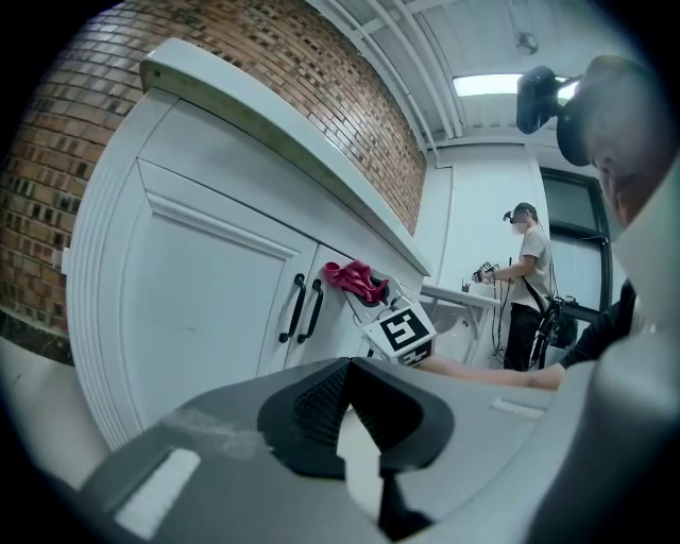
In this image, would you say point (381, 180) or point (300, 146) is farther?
point (381, 180)

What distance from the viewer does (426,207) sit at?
1678mm

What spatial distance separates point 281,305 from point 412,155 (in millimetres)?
2002

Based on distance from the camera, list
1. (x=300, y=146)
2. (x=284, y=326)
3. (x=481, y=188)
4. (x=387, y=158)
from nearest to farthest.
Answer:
(x=300, y=146) < (x=284, y=326) < (x=387, y=158) < (x=481, y=188)

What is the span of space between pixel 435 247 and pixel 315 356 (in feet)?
5.442

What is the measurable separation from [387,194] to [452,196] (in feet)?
3.129

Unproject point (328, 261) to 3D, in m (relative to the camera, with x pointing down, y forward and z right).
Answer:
(-0.024, 0.303, -0.029)

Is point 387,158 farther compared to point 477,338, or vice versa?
point 387,158

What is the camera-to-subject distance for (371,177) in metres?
1.031

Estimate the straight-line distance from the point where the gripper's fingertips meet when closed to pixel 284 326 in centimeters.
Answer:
18.7

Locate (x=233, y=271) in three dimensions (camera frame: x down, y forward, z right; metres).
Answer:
(-0.004, 0.190, -0.148)

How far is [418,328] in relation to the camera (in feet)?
0.627

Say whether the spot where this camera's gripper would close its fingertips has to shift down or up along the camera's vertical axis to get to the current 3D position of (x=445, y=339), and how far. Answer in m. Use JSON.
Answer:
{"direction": "down", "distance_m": 0.352}

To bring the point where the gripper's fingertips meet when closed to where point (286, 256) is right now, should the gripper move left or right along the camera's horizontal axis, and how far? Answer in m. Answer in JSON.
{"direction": "left", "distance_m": 0.099}

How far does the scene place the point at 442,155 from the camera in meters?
1.643

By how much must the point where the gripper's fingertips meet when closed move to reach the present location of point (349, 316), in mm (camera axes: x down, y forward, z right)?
(47, 272, 4)

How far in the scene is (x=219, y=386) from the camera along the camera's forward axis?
0.185m

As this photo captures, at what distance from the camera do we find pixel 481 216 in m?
1.302

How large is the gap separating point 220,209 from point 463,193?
2.131 m

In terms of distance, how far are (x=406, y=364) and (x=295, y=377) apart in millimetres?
178

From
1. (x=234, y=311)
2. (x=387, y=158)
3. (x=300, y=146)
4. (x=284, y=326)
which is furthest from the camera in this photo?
(x=387, y=158)

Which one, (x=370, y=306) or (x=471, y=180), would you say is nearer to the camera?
(x=370, y=306)

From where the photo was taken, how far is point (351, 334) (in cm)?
40.2

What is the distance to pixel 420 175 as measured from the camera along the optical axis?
164.4cm

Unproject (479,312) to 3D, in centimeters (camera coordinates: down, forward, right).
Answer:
(25.4, 86.8, 90.1)

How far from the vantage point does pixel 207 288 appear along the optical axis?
0.169 m

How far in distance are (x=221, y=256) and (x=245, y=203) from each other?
0.248ft
